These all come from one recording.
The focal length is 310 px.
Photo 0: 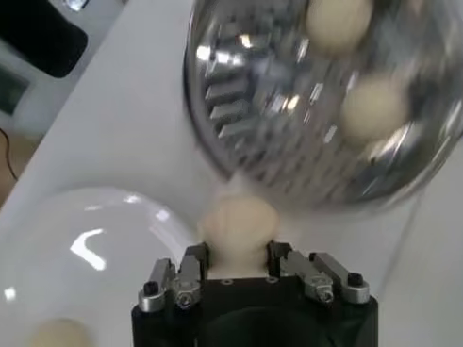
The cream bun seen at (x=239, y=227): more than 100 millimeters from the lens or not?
Yes
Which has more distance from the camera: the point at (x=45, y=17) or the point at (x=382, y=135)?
point at (x=45, y=17)
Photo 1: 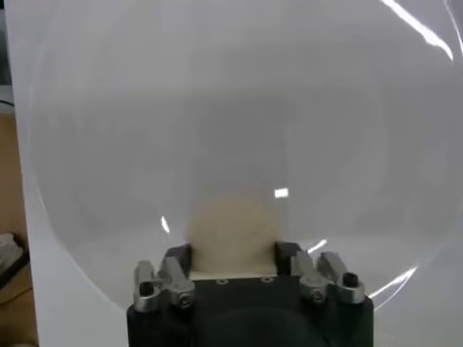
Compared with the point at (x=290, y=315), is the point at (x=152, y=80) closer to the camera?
No
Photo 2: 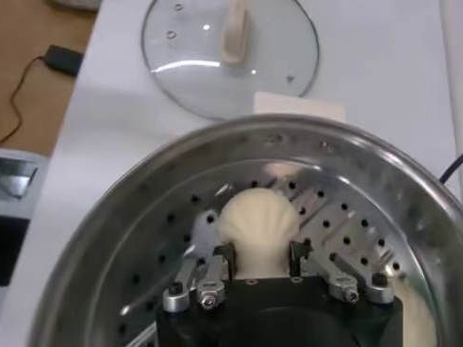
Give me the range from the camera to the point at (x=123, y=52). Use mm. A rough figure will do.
483
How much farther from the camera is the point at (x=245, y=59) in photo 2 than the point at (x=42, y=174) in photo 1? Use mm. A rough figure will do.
250
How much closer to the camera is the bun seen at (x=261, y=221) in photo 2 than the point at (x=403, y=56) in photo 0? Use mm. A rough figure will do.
156
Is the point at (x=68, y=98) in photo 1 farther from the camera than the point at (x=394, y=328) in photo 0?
No
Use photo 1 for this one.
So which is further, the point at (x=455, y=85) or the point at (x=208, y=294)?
point at (x=455, y=85)
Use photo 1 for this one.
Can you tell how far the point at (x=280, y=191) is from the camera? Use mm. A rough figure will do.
243
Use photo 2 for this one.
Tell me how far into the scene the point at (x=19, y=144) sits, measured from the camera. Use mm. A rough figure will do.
1154
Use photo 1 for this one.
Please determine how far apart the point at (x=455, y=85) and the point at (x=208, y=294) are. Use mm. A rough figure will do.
235
